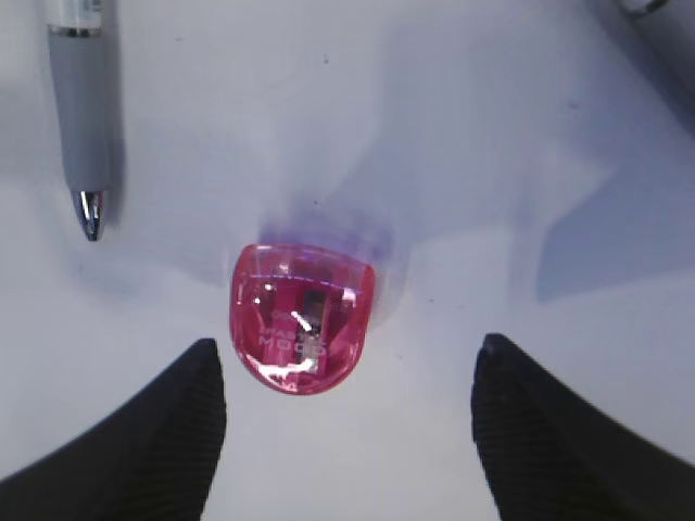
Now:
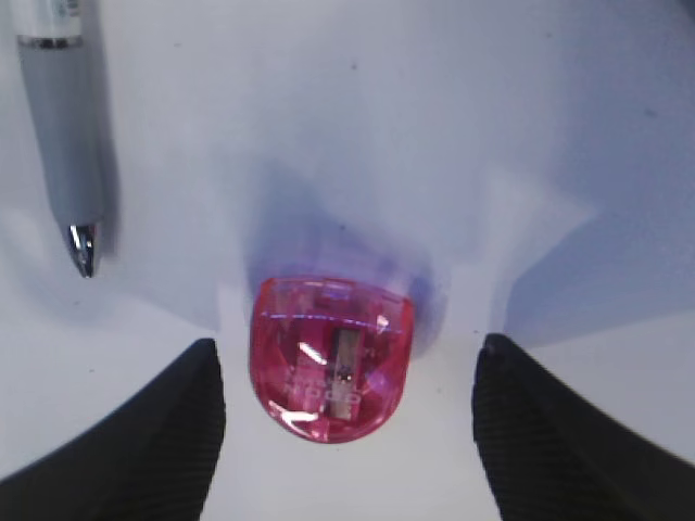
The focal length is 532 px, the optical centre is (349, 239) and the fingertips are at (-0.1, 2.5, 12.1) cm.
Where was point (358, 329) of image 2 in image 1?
[326, 289]
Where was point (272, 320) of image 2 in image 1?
[250, 280]
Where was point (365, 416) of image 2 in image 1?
[330, 369]
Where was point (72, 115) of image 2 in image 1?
[89, 95]
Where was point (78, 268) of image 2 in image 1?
[85, 233]
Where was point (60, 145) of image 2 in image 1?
[76, 121]
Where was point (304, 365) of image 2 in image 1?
[277, 318]
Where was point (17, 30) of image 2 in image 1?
[48, 20]
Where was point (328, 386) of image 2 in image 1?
[297, 339]
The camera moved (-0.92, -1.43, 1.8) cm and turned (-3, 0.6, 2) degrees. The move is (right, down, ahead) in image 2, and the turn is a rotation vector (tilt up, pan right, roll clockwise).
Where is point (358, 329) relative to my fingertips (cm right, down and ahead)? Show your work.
In image 1: (326, 289)
Lens distortion: small
With the camera's turn undone = (326, 289) rotated by (3, -0.6, -2) degrees = (322, 262)
Parallax in y = 262 − 329 = -67 px
Pixels from centre = 262 − 239 = 23 px
Depth = (focal length × move down − pixels from centre × move ahead) / parallax = (532 × (-1.43) − 23 × 1.8) / (-67) = (-760.76 − 41.4) / (-67) = -802.16 / (-67) = 12.0 cm
Right of the camera = (x − centre x) × depth / focal length = (358 − 349) × 12.0 / 532 = 0.2 cm
Down from the camera = (y − centre y) × depth / focal length = (329 − 239) × 12.0 / 532 = 2.0 cm
From the fingertips = (right, down, depth) − fingertips = (0.2, 2.0, 12.0) − (-0.1, 2.5, 12.1) = (0.3, -0.5, -0.1) cm
Between the fingers? yes
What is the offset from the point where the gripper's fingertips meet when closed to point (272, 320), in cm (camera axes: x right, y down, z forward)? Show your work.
In image 1: (250, 280)
Lens distortion: small
With the camera's turn undone = (250, 280) rotated by (3, -0.6, -2) degrees = (246, 256)
Parallax in y = 256 − 320 = -64 px
Pixels from centre = 256 − 239 = 17 px
Depth = (focal length × move down − pixels from centre × move ahead) / parallax = (532 × (-1.43) − 17 × 1.8) / (-64) = (-760.76 − 30.6) / (-64) = -791.36 / (-64) = 12.4 cm
Right of the camera = (x − centre x) × depth / focal length = (272 − 349) × 12.4 / 532 = -1.8 cm
Down from the camera = (y − centre y) × depth / focal length = (320 − 239) × 12.4 / 532 = 1.9 cm
From the fingertips = (right, down, depth) − fingertips = (-1.8, 1.9, 12.4) − (-0.1, 2.5, 12.1) = (-1.7, -0.6, 0.3) cm
Between the fingers? maybe
